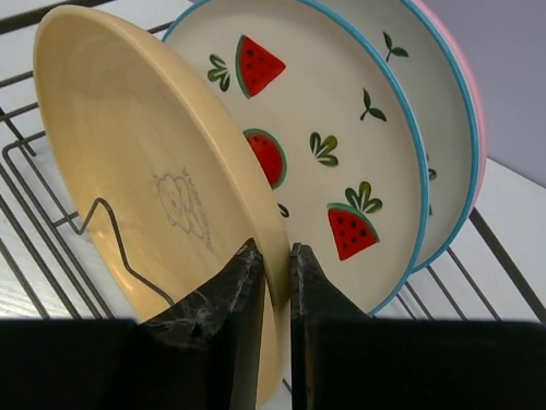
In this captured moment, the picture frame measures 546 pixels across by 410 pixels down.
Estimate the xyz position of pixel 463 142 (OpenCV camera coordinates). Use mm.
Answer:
(93, -30, 204)

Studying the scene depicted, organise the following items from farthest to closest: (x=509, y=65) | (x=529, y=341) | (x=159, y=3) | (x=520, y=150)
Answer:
1. (x=520, y=150)
2. (x=159, y=3)
3. (x=509, y=65)
4. (x=529, y=341)

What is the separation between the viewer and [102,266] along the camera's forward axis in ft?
1.034

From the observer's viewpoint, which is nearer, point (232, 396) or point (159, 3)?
point (232, 396)

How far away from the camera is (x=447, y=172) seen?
222 mm

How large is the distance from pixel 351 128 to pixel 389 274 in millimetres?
79

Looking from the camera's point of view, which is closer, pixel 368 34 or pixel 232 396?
pixel 232 396

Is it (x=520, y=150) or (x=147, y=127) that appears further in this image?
(x=520, y=150)

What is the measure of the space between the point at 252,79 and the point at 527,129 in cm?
33.2

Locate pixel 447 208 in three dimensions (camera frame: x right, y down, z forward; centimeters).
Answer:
(9.5, 0.2, 23.0)

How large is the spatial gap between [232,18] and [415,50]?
98 millimetres

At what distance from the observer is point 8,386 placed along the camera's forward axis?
32 mm

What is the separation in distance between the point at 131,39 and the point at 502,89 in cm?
36.4

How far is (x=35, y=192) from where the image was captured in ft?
1.035

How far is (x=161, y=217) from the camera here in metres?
0.217

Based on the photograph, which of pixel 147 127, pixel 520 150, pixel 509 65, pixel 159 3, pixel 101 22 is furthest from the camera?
pixel 520 150

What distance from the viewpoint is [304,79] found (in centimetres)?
22.2

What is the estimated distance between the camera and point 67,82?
0.202m

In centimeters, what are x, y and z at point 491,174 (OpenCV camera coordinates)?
(25.0, -3.5, 47.6)

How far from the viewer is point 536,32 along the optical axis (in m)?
0.330

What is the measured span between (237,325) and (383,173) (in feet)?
0.482

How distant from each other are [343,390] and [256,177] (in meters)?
0.110

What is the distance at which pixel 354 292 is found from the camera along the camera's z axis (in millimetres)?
243
